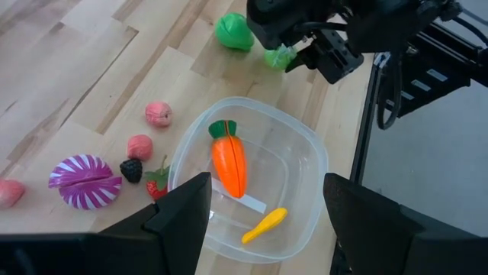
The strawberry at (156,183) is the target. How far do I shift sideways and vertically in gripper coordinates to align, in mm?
105 mm to the left, 77 mm down.

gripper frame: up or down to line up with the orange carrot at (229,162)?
Down.

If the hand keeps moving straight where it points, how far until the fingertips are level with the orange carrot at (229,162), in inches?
About 6.1 in.

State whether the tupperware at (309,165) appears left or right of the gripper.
Right.

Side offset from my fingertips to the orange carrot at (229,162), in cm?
2.9 cm to the left.

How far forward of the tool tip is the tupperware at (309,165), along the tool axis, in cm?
About 21.8 cm.

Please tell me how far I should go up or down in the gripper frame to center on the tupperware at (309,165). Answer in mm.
97 mm down.

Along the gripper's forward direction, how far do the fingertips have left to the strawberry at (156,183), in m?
About 0.132 m.

